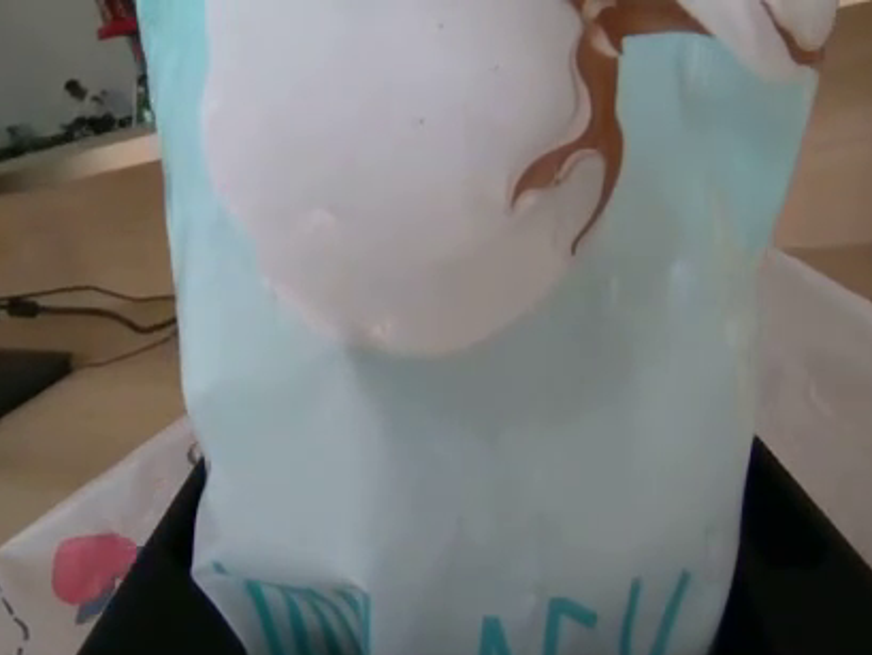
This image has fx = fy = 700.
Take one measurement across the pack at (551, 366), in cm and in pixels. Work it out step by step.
Physical size ≈ 5.8 cm
Edge pixels: (182, 366), (753, 366)
Size in the image = 753 − 182 = 571 px
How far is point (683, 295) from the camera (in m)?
0.06
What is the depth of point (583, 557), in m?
0.07
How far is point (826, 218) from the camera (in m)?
0.41
